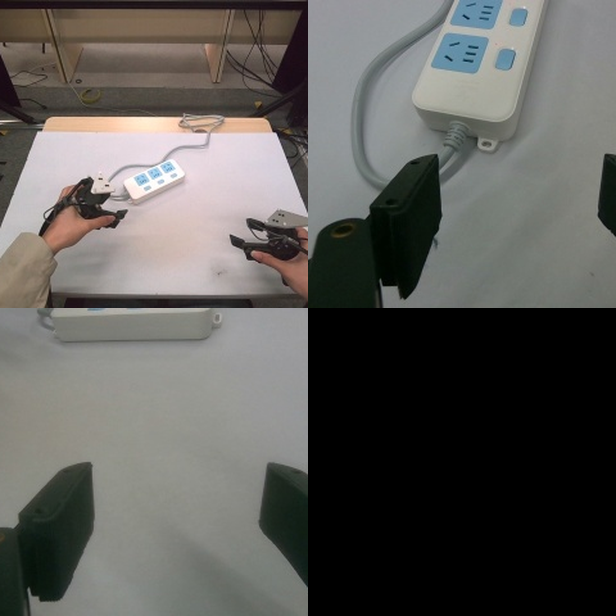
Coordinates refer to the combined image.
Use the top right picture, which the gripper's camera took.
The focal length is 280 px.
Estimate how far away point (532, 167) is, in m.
0.190
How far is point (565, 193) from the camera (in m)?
0.181
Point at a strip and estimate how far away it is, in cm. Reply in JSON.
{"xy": [474, 71], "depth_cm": 18.9}
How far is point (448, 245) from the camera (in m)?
0.172
